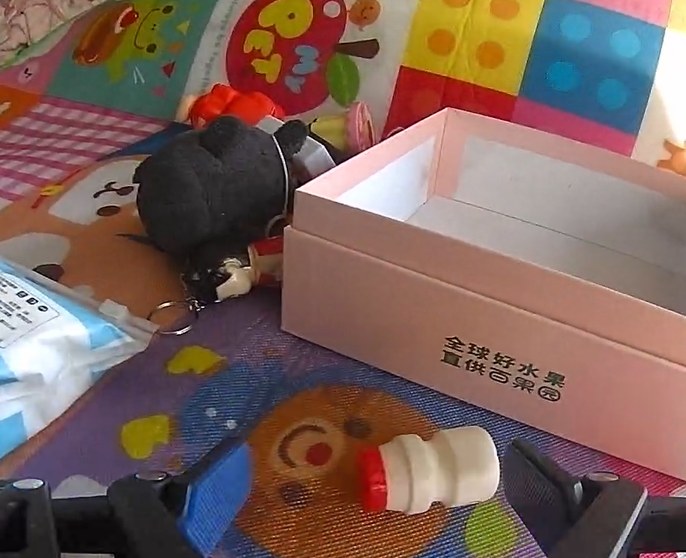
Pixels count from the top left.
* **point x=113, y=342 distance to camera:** 20.7 centimetres.
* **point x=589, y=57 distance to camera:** 38.5 centimetres.
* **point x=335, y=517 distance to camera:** 17.3 centimetres.
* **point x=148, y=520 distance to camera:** 7.6 centimetres.
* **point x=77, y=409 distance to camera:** 20.2 centimetres.
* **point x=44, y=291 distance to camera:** 19.9 centimetres.
